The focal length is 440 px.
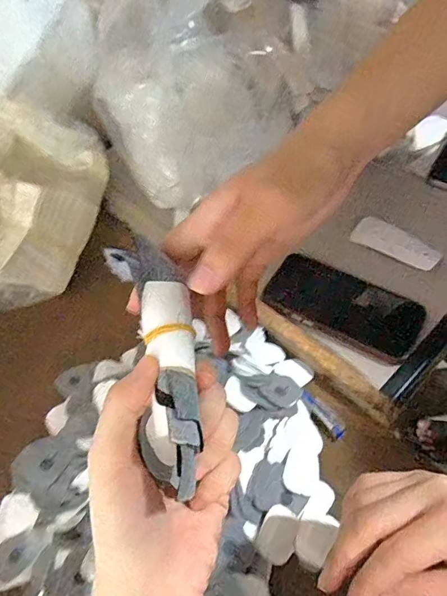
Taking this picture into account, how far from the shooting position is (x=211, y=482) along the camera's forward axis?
23.5 cm

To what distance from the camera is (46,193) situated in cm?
47.5

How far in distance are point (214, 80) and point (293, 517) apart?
0.484 m

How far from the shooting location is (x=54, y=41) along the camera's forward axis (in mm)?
571

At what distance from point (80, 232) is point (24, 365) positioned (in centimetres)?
16.5

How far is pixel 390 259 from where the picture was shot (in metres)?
0.515

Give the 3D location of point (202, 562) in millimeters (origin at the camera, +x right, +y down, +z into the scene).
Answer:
(-11, 133, 221)

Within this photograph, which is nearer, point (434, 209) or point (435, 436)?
point (434, 209)

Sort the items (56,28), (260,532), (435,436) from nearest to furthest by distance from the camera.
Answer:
(260,532) < (56,28) < (435,436)

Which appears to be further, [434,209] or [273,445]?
[434,209]

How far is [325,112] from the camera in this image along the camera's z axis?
0.811 ft

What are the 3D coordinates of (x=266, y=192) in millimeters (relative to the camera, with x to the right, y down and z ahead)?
(22, -54, 227)

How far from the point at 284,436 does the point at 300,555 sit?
0.302 feet

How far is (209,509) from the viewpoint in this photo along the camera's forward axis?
9.53 inches

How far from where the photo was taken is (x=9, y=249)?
45.9 centimetres

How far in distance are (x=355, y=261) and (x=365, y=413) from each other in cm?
19.4

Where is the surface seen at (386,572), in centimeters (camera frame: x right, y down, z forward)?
(8.9, 15.1, 24.1)

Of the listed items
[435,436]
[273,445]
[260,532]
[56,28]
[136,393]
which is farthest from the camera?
[435,436]

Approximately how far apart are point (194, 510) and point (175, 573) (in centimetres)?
3.2

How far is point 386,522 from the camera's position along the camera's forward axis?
25.5 centimetres

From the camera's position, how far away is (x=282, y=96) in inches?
18.22

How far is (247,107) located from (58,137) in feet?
0.751

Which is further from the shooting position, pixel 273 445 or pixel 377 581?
pixel 273 445
